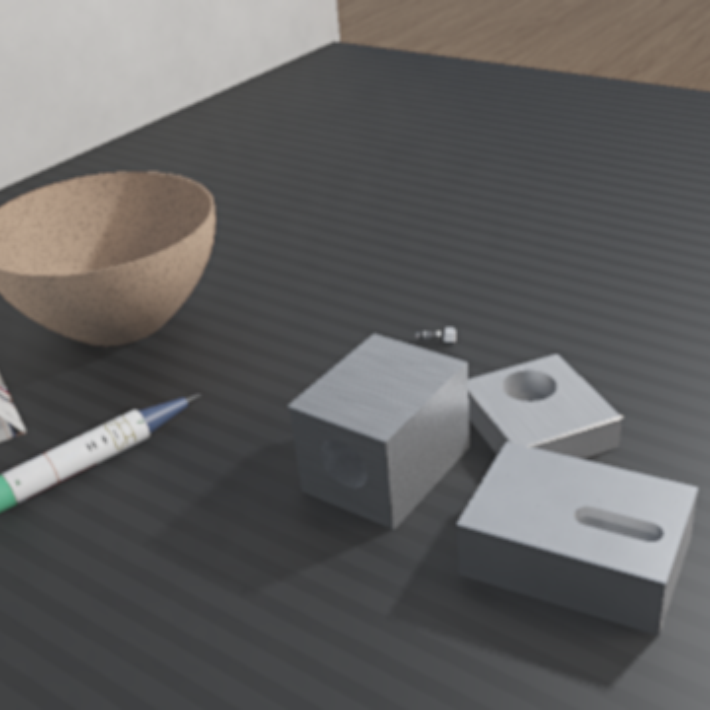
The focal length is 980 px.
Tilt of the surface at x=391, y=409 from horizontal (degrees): 0
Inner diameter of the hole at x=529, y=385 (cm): 3
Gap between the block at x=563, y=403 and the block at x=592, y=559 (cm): 1
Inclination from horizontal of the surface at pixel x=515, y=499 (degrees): 0
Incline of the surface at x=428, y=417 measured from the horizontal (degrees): 89
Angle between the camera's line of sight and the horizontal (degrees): 33
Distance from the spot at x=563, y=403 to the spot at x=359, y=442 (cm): 13
